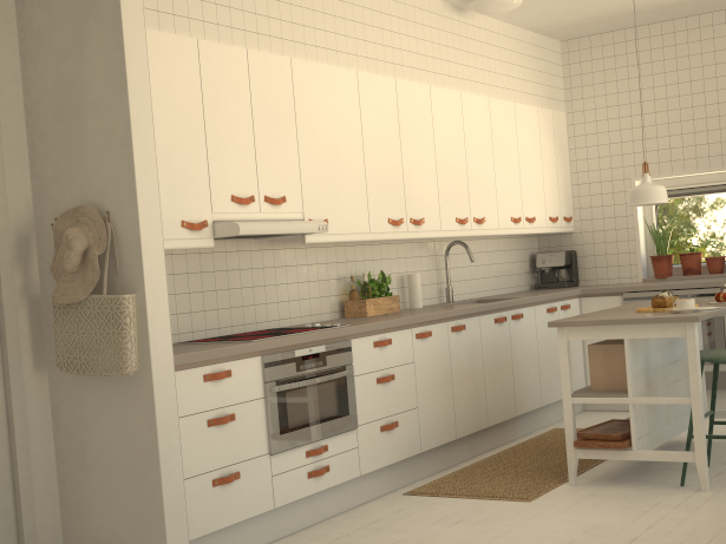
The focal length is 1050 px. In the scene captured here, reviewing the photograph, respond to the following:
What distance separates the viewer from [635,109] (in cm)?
802

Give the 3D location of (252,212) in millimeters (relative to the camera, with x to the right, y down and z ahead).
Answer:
(-533, -284, 5085)

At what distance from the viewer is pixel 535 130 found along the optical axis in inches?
308

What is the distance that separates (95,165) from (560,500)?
2.70 meters

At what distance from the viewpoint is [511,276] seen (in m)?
8.10

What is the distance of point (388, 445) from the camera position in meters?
5.53

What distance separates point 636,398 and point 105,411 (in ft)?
8.47

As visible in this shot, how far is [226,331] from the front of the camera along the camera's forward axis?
5.37m

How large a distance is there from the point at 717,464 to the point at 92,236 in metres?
3.52

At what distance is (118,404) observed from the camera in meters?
4.22

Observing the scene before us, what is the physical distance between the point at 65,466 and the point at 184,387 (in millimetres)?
620

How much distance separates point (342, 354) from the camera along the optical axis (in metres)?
5.21

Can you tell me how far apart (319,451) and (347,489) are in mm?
408

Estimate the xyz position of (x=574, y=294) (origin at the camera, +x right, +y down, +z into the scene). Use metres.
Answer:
(1.55, 0.16, 7.62)

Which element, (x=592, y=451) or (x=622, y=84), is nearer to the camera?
(x=592, y=451)

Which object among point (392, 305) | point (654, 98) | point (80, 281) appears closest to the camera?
point (80, 281)

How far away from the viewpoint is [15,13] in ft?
14.6

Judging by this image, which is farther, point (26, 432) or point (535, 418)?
point (535, 418)

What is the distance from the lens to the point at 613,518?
467 cm

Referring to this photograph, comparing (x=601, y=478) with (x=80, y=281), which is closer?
(x=80, y=281)

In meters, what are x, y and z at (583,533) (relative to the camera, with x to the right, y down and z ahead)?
(0.95, 1.13, 4.46)

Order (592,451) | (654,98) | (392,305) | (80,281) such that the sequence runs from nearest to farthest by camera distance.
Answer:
(80,281)
(592,451)
(392,305)
(654,98)

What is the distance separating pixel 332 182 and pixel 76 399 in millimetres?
1921
